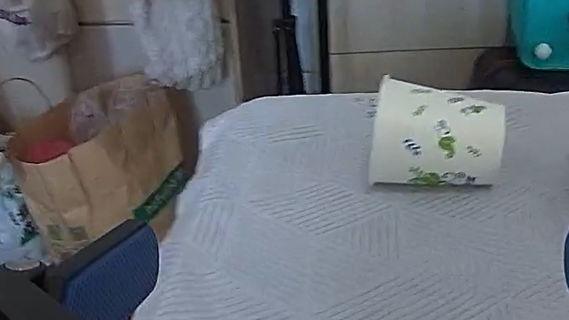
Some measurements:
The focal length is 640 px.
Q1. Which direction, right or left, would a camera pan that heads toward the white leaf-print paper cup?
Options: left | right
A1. right

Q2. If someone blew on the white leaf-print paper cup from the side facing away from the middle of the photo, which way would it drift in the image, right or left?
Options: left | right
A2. left

